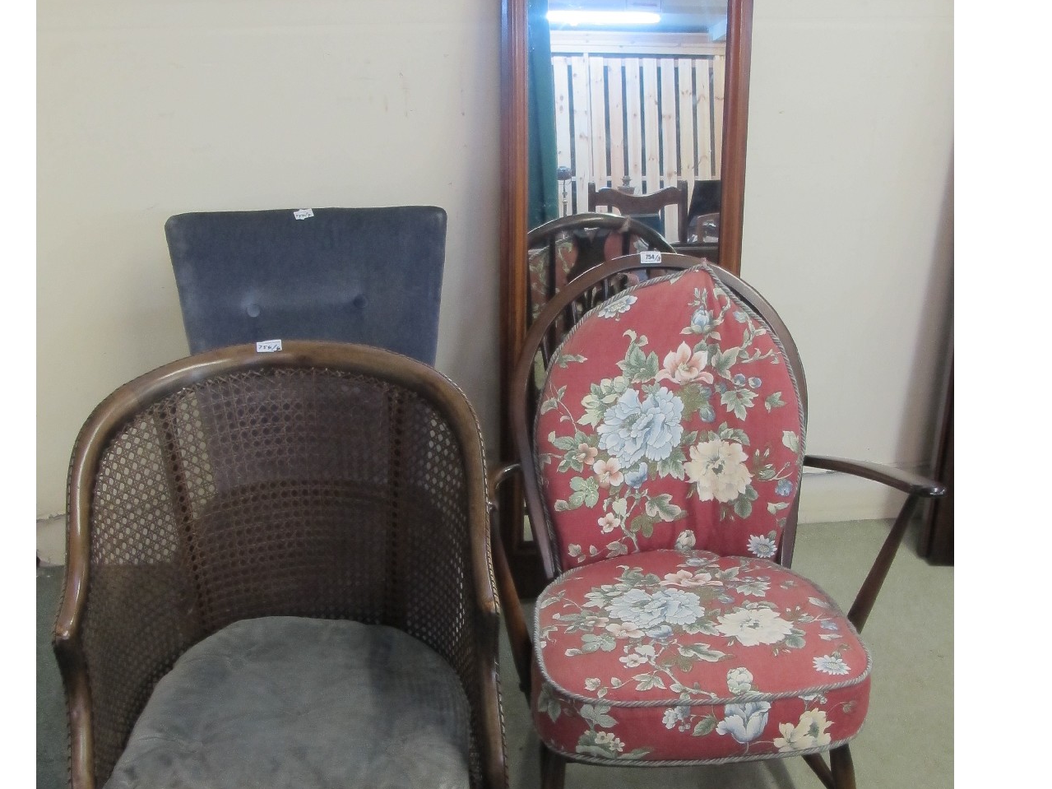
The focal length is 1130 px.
I'd like the distance from the camera to the grey velvet cushion at pixel x=298, y=727. Tell me briefly.
Around 1.33 metres.
Could you estimate how far the floral upholstered chair at pixel x=678, y=538 is from the camera? Tell me briefly.
I'd estimate 1.75 metres.
How far away does the mirror glass at pixel x=627, y=58 sit from the point where this was shot? Tell me briefly.
Maybe 2.02 metres.
Please report the distance between the lens and the mahogany mirror frame at pixel x=517, y=75. Tell me briefly.
Looks like 1.98 metres.
